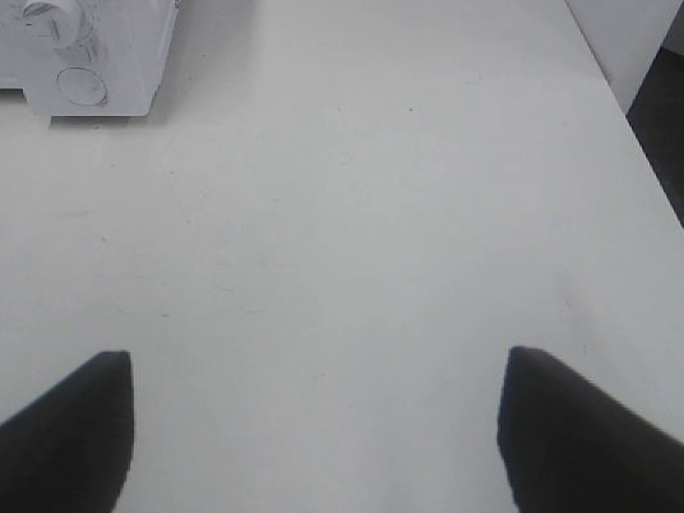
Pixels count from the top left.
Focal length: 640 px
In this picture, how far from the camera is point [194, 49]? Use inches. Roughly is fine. 23 in
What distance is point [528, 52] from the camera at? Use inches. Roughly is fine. 24 in
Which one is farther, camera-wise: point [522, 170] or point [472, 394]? point [522, 170]
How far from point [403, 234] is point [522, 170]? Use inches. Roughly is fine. 5 in
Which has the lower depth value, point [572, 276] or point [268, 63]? point [572, 276]
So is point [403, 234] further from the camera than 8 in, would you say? yes
